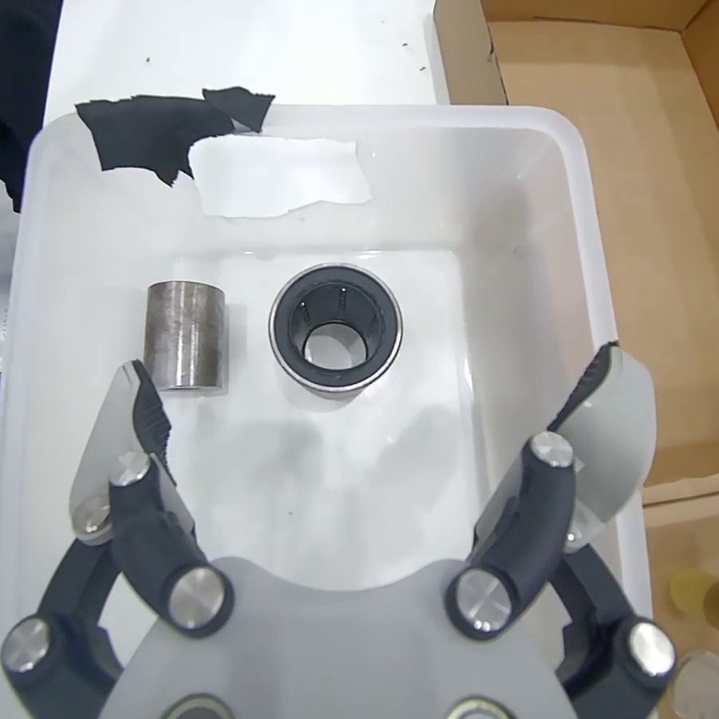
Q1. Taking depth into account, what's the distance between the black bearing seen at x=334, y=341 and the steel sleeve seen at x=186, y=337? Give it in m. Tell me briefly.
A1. About 0.077 metres, straight-line.

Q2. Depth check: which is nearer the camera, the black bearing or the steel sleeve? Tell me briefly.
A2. The steel sleeve is the nearer one.

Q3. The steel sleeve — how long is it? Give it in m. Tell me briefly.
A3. I'd say 0.052 metres.

